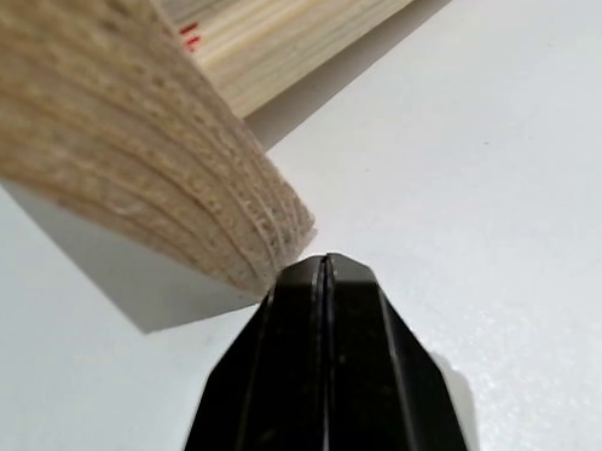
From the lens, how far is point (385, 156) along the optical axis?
0.390 feet

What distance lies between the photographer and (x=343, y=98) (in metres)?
0.136

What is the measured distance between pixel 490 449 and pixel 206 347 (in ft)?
0.236

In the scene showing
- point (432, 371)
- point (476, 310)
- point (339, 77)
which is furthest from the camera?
point (339, 77)

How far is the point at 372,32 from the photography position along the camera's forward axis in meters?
0.150

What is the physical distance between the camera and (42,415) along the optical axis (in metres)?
0.101

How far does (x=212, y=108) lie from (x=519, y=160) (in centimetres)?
8.9

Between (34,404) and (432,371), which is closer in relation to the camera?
(432,371)

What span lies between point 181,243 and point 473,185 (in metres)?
0.082

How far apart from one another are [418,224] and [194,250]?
62 millimetres

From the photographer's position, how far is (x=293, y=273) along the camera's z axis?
0.287 feet

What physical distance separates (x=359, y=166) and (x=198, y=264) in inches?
2.40

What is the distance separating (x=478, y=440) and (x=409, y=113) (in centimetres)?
9.9

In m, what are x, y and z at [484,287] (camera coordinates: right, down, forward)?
(0.047, 0.016, 0.091)

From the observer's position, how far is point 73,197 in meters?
0.065

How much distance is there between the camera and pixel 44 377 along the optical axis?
0.351 feet

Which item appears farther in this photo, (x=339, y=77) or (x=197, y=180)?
(x=339, y=77)

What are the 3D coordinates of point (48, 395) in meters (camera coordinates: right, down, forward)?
(-0.069, 0.047, 0.103)

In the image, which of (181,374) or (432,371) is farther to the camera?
(181,374)

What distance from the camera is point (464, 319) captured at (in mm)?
89

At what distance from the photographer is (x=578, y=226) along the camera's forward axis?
3.67 inches

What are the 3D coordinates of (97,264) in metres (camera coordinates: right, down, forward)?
(-0.065, 0.013, 0.122)

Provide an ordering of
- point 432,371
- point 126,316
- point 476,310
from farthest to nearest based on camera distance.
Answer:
point 126,316 > point 476,310 > point 432,371
